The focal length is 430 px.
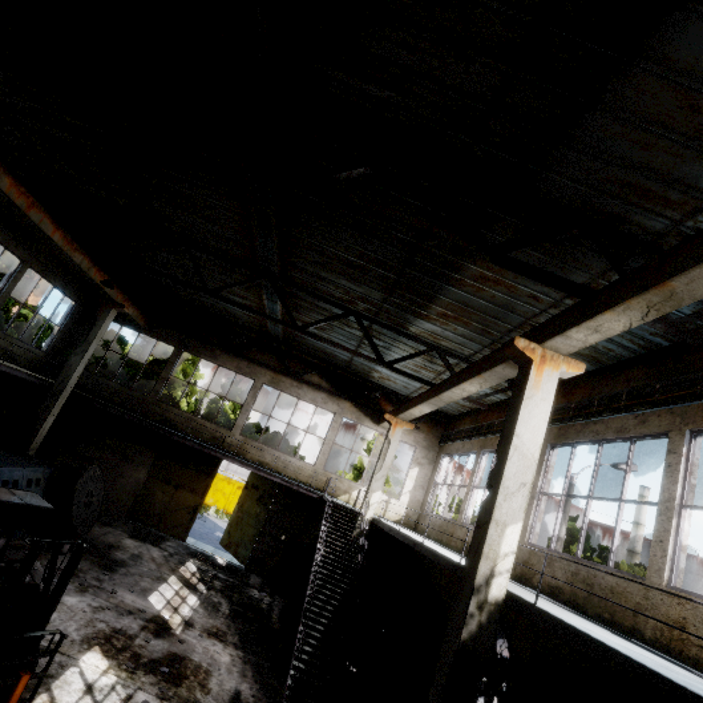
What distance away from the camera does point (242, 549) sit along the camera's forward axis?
18603 millimetres

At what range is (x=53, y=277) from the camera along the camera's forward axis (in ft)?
54.8

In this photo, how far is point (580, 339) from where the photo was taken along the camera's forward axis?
6.64 meters

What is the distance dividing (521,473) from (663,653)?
128 inches

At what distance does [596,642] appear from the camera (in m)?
4.54

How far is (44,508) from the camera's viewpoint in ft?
22.2

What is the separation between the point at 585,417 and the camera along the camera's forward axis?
1043 cm

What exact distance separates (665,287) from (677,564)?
15.8 feet

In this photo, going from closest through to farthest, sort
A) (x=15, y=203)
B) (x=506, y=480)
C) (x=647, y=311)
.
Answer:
(x=647, y=311) → (x=506, y=480) → (x=15, y=203)

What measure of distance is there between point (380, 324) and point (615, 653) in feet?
32.7

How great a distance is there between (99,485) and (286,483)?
257 inches

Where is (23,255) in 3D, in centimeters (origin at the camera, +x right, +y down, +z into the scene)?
(-1197, -348, 1480)

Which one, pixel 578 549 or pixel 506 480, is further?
pixel 578 549

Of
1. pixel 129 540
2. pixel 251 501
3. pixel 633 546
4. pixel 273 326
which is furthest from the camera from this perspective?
pixel 633 546

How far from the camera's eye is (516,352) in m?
7.38

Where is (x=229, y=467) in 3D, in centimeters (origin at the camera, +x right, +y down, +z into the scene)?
(-1139, 1069, 3864)

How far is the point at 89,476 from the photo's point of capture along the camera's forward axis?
12812mm

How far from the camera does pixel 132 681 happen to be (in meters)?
7.41

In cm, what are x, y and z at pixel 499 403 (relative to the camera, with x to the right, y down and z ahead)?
(529, 188, 1575)

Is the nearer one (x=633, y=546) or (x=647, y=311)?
(x=647, y=311)

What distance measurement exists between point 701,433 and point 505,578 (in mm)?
4358

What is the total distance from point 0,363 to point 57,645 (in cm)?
989
